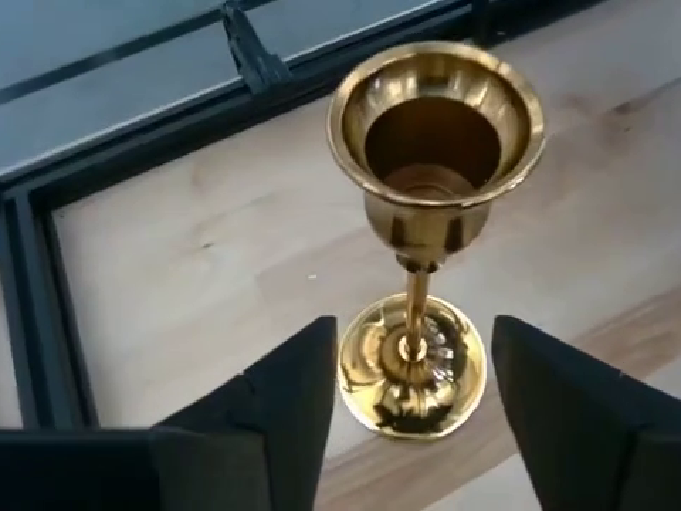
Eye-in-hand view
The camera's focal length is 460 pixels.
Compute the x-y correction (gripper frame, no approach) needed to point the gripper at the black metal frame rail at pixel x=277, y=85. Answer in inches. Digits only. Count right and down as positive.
-2.9, -2.4
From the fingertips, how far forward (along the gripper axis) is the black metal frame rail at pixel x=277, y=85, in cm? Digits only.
20.6
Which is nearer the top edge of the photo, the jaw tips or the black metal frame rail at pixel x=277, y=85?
the black metal frame rail at pixel x=277, y=85
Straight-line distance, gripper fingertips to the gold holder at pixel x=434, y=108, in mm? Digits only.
53
